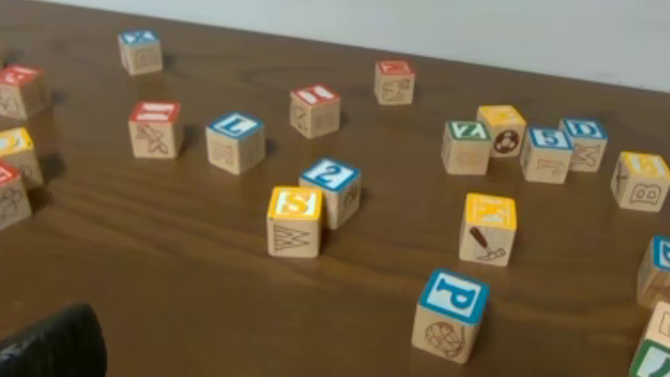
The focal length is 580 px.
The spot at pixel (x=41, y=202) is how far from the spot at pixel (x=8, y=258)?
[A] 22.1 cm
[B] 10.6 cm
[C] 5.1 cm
[C] 5.1 cm
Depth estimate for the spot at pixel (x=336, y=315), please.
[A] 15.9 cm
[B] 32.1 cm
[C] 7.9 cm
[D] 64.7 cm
[B] 32.1 cm
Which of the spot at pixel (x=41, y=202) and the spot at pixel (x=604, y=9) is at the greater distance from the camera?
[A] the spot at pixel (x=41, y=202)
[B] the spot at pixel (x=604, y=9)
[B] the spot at pixel (x=604, y=9)
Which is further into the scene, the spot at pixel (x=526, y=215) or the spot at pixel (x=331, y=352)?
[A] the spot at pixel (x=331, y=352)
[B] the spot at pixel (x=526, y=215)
[B] the spot at pixel (x=526, y=215)
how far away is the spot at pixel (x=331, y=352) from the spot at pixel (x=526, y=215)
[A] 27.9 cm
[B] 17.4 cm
[B] 17.4 cm
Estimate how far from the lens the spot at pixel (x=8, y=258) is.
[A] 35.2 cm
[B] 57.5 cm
[A] 35.2 cm
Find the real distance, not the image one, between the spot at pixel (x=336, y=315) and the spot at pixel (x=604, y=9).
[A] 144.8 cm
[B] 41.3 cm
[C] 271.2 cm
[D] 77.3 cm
[B] 41.3 cm
